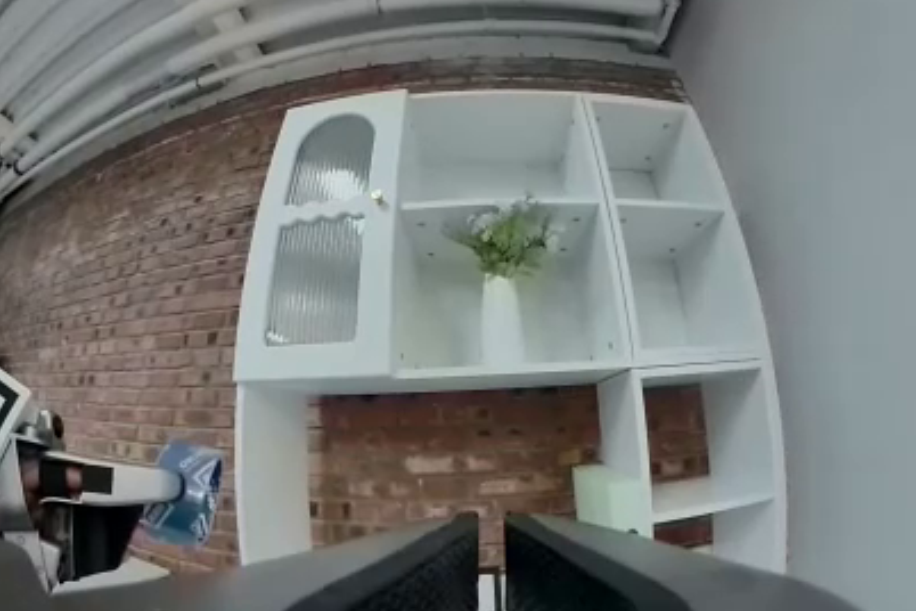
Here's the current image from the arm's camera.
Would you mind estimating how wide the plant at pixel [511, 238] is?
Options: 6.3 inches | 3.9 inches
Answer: 6.3 inches
